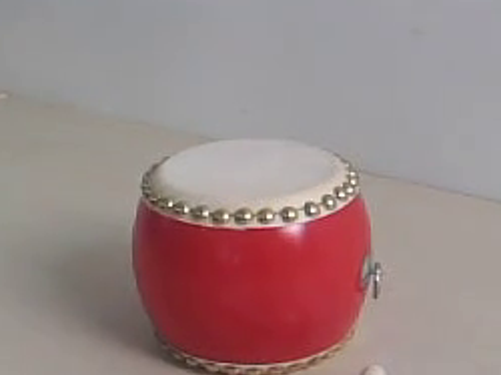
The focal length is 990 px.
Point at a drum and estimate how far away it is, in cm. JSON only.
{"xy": [255, 267], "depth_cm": 51.7}
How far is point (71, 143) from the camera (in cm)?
97.8
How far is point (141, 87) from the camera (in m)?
1.006
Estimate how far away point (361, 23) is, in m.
0.795
